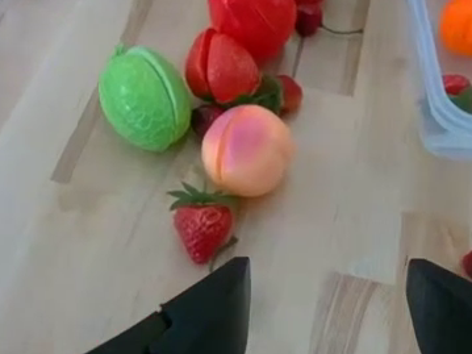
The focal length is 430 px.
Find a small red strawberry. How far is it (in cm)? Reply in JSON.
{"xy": [292, 91], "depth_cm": 28.6}
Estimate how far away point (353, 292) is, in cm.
24.9
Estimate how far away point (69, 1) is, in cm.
32.2
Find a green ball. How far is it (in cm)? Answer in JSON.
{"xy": [143, 92], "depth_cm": 24.4}
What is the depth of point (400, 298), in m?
0.250
